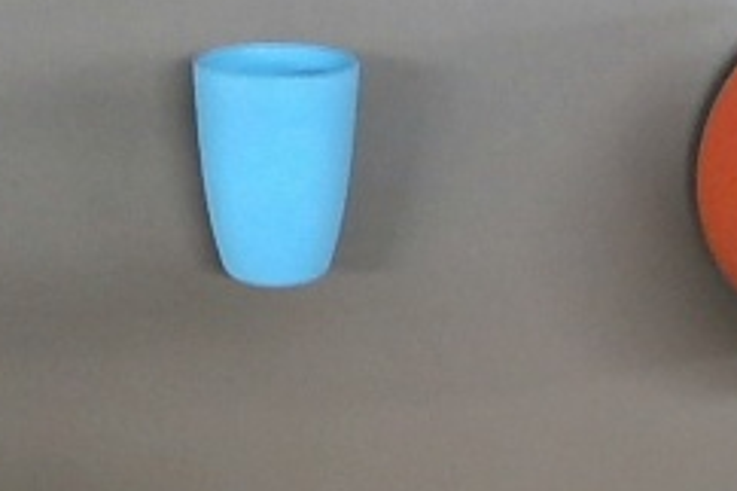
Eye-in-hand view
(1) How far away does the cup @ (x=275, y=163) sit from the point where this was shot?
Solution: 54.1 centimetres, roughly.
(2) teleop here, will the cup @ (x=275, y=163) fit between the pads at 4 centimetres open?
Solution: nope
